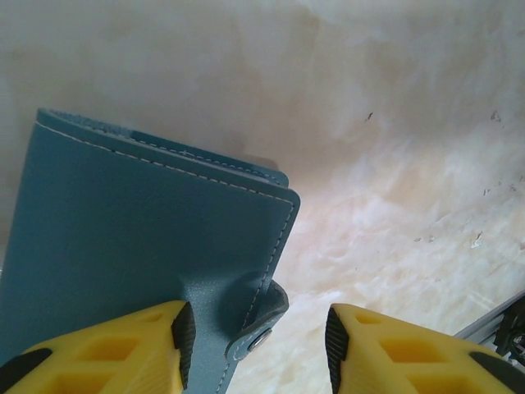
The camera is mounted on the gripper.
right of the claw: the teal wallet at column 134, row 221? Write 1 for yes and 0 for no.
0

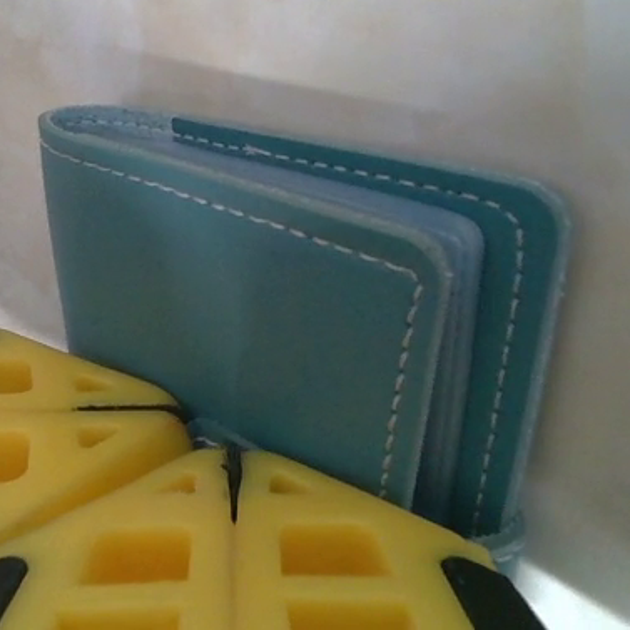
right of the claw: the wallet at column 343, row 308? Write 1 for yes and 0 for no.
1

